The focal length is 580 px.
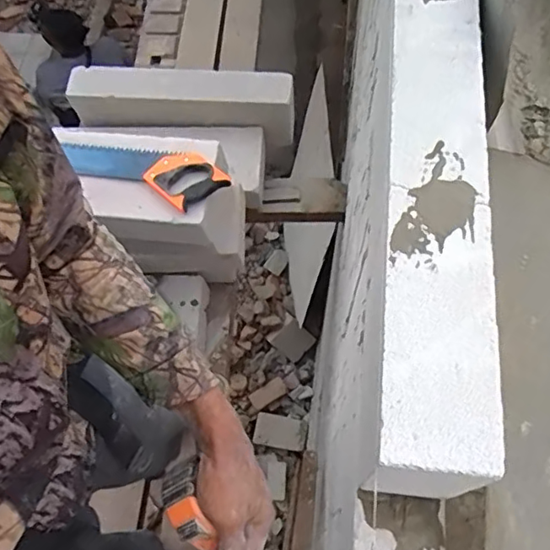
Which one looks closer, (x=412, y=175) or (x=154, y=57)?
(x=412, y=175)

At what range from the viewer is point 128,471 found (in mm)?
770

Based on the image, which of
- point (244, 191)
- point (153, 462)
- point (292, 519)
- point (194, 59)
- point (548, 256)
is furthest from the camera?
point (194, 59)

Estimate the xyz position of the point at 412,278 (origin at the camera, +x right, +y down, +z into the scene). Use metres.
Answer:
(0.127, 0.004, 0.535)

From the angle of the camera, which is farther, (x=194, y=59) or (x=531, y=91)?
(x=194, y=59)

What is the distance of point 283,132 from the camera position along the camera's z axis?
156.8 cm

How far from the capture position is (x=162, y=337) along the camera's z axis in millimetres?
500

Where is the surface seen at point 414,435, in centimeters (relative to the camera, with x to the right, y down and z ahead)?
(11.5, 13.2, 47.3)

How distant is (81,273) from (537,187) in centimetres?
56.9

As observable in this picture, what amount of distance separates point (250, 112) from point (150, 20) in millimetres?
649

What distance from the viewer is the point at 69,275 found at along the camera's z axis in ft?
1.583

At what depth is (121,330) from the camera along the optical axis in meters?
0.497

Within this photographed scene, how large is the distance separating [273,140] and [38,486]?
4.189ft

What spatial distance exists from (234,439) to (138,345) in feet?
0.386

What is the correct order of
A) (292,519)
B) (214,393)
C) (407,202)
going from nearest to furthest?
(214,393) < (407,202) < (292,519)

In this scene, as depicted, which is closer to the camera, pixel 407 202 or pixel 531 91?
pixel 407 202

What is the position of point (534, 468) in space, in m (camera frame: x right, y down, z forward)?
(0.281, 0.209, 0.623)

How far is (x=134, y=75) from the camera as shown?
165.8 cm

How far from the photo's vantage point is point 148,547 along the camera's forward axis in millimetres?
1147

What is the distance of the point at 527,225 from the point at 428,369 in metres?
0.307

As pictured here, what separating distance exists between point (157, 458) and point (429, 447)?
1.705 ft

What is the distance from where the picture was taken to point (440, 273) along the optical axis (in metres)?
0.536

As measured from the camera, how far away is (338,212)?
5.628 feet
